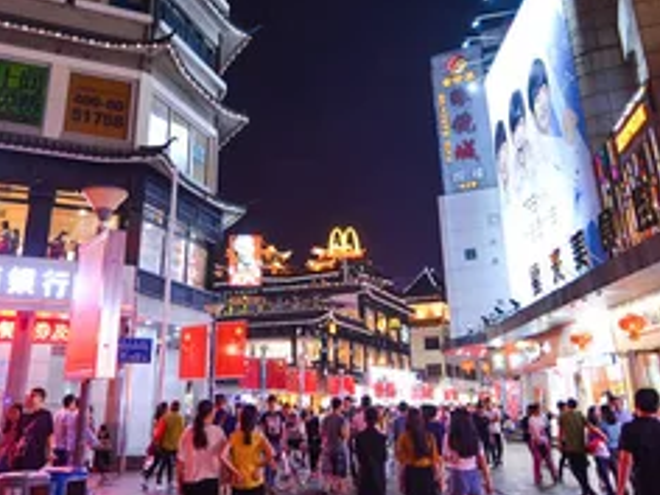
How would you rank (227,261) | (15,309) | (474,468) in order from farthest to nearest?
(227,261) > (15,309) > (474,468)

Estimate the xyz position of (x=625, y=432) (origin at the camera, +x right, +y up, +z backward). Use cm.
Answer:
(283, -171, -707)

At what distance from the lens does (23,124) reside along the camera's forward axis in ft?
75.8

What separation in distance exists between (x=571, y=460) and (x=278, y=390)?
36011 mm

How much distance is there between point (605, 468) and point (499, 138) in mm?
29590

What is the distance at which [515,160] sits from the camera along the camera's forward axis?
39147 mm

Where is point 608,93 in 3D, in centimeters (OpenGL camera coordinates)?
(1043, 599, -2564)

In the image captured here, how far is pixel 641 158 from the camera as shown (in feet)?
70.5

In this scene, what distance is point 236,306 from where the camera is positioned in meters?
56.4

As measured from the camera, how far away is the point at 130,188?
2384 centimetres

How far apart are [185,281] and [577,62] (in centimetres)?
1784

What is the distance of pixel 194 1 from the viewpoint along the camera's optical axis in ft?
97.6

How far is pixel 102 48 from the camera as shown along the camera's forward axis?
966 inches

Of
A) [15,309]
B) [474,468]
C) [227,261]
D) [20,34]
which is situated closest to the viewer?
[474,468]

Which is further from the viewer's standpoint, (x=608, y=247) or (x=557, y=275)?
(x=557, y=275)

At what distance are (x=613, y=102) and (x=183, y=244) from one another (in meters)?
17.7

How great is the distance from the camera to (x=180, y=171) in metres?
27.2

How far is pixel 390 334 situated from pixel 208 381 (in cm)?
5050

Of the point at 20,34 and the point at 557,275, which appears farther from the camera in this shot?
the point at 557,275

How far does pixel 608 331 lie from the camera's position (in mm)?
25833

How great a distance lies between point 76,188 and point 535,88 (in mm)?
22078

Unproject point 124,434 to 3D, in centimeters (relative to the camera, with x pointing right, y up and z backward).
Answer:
(-697, -606, -2350)

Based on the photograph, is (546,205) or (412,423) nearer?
(412,423)
